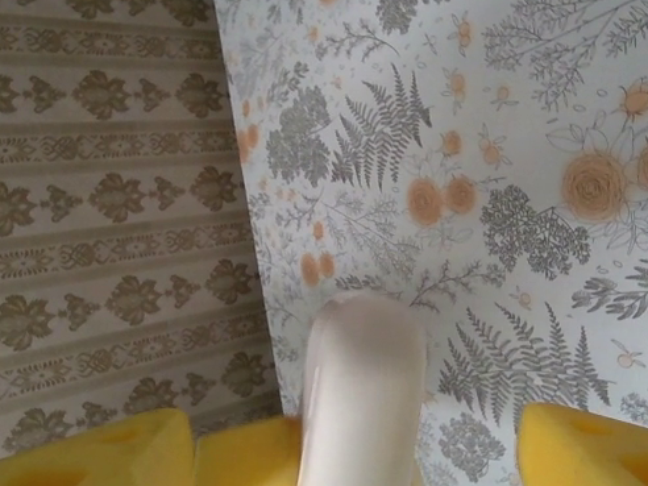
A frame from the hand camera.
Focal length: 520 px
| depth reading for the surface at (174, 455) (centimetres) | 9 |
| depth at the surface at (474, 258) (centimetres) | 38 |
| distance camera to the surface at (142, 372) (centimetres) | 71 |
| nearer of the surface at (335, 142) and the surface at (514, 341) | surface at (514, 341) |
